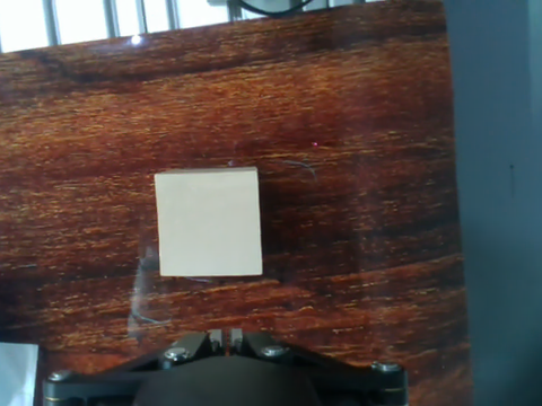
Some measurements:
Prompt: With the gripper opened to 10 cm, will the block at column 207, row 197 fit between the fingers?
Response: yes

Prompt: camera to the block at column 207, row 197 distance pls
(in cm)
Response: 28.4 cm

